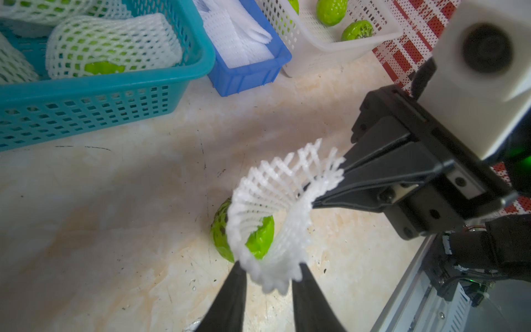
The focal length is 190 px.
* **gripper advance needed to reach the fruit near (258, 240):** 7 cm
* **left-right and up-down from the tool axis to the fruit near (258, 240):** 1 cm left / 6 cm down
